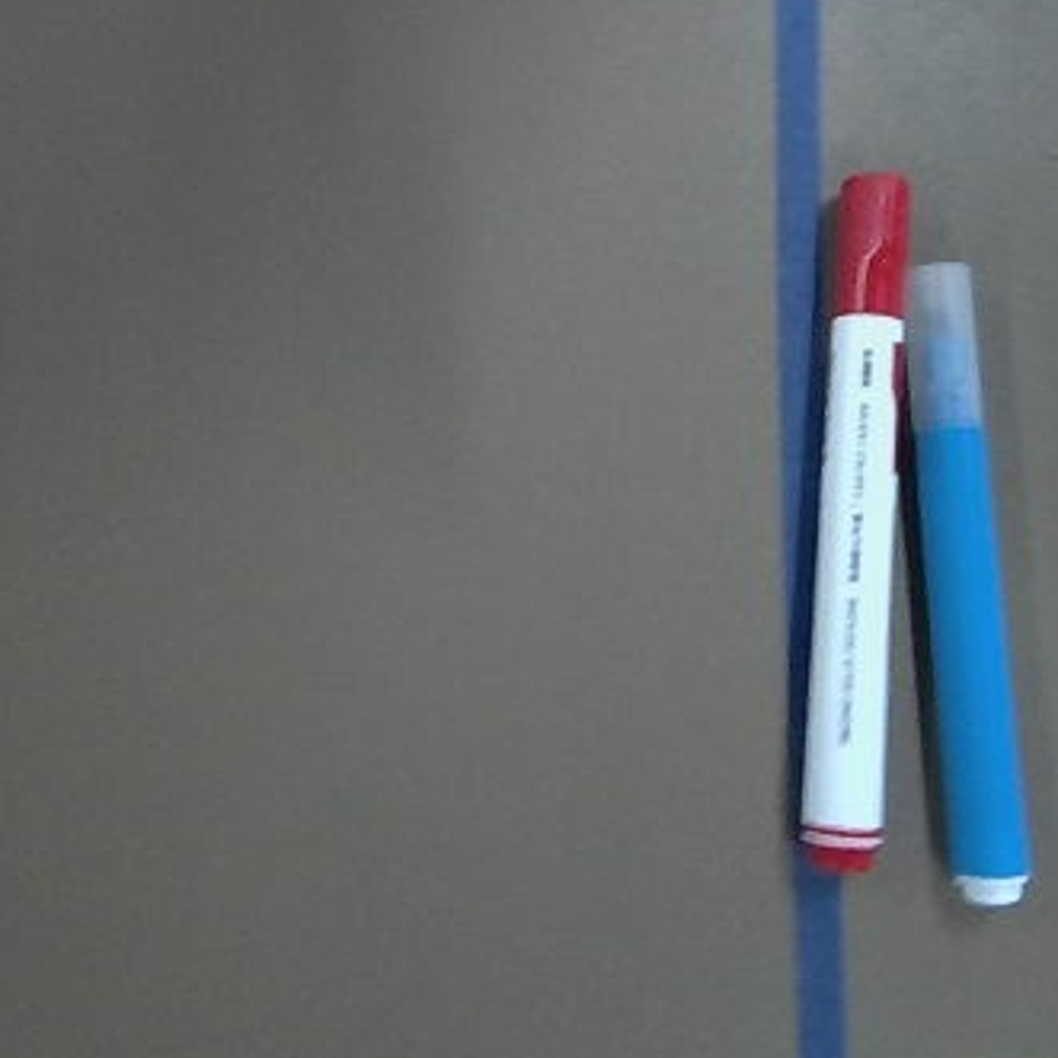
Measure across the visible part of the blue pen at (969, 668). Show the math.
Real size ≈ 13.1 cm
Opposite edges: (928, 268), (995, 907)
Size in pixels = √((995 − 928)² + (907 − 268)²) = 643 px
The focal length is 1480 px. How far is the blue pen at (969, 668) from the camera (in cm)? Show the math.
Depth = focal length × real size ÷ size in pixels = 1480 × 13.1 ÷ 643 = 30.2 cm
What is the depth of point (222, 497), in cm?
29.1
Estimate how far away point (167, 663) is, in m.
0.284
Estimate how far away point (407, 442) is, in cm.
29.9
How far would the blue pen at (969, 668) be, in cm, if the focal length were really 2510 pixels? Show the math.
Depth = focal length × real size ÷ size in pixels = 2510 × 13.1 ÷ 643 = 51.1 cm
